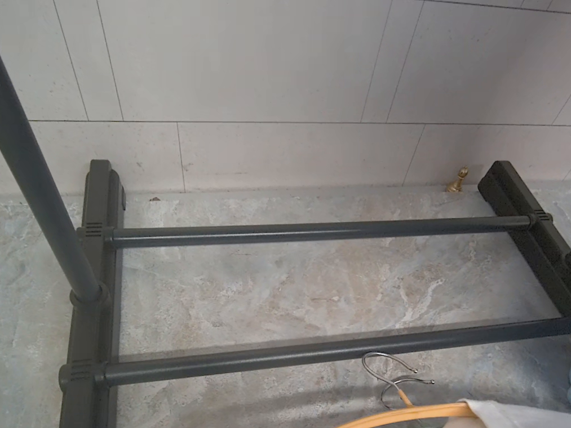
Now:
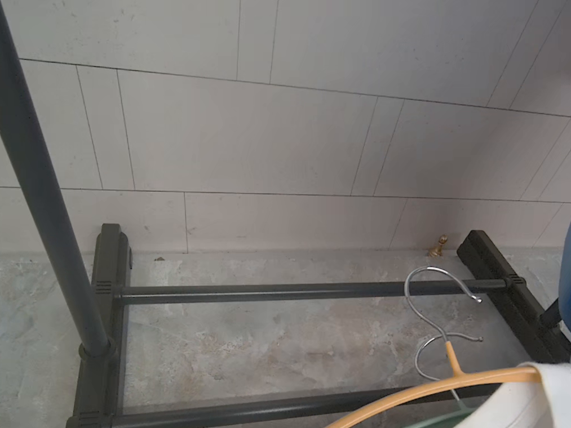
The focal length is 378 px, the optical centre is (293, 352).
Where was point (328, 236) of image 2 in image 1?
[336, 171]
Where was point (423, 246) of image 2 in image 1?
[441, 181]
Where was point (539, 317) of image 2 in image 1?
[564, 258]
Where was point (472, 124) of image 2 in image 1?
[503, 30]
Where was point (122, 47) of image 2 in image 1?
out of view
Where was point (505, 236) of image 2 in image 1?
[533, 167]
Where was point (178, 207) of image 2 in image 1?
[171, 140]
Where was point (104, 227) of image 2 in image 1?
[93, 164]
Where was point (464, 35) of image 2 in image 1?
out of view
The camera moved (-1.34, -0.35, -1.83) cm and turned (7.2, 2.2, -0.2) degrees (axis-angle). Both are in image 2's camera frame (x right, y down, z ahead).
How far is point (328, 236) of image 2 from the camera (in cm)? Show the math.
In image 1: (336, 171)
Lens distortion: small, but non-square pixels can throw off triangulation
Depth by eye: about 58.1 cm
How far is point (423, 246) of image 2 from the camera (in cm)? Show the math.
In image 1: (441, 181)
Lens distortion: small, but non-square pixels can throw off triangulation
Depth by eye: about 63.3 cm
